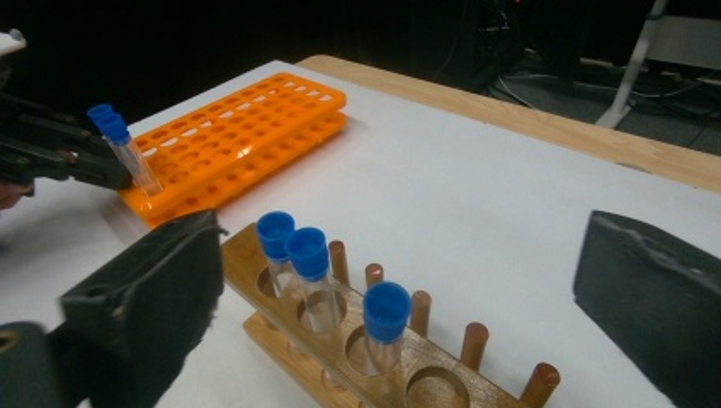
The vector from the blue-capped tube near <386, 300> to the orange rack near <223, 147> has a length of eleven inches.
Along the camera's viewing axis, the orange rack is fourteen inches out.
